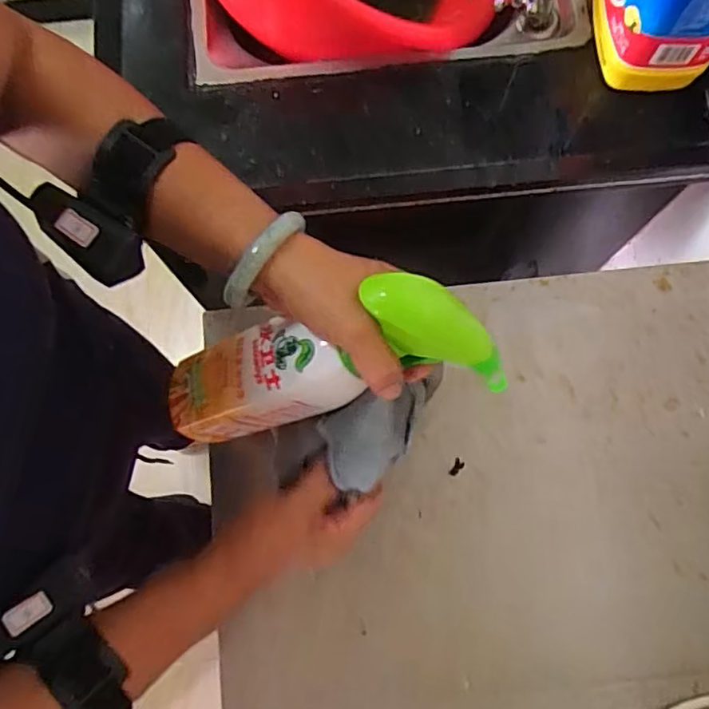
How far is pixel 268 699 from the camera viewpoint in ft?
1.51

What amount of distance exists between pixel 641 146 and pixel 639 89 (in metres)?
0.05

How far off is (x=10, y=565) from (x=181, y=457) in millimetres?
902

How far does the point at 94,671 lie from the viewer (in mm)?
353

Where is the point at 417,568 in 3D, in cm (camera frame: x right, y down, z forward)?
(5.1, 17.3, 48.4)

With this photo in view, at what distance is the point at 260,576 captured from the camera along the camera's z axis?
1.291 feet

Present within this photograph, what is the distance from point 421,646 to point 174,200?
376mm

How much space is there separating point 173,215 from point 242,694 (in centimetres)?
36.0

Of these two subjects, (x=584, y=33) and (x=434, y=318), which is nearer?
(x=434, y=318)

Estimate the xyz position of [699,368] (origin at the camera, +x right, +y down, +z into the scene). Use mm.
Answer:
(299, 12, 518)

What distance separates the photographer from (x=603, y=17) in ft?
1.82

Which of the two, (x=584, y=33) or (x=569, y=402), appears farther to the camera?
(x=584, y=33)

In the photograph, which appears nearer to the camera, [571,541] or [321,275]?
[321,275]

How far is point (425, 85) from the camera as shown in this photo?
0.58 m

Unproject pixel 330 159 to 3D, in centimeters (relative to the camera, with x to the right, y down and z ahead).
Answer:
(-2.3, -19.1, 58.3)

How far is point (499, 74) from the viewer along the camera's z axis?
23.42 inches

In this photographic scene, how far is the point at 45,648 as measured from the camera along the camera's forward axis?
0.35m

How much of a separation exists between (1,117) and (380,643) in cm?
44.9

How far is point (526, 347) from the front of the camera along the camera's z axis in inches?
20.71

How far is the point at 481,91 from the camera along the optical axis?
0.59m

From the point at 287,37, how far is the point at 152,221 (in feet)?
1.17

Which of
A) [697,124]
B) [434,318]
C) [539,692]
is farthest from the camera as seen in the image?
[697,124]

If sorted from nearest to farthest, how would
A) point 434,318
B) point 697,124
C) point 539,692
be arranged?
point 434,318
point 539,692
point 697,124
